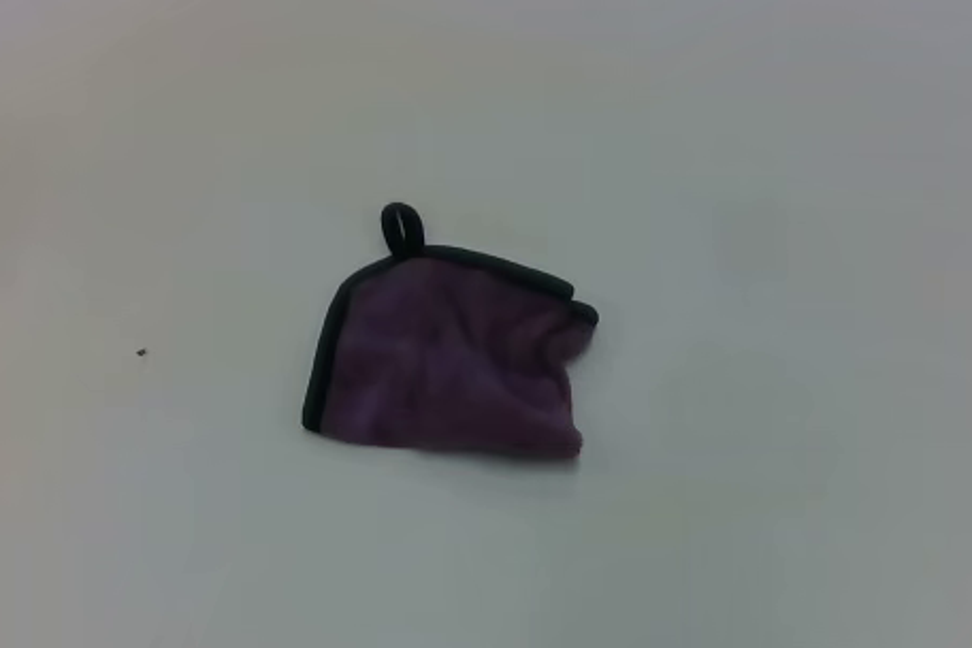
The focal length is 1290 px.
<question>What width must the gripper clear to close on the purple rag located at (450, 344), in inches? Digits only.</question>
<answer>4.2</answer>
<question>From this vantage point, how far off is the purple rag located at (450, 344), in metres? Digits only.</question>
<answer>0.575</answer>
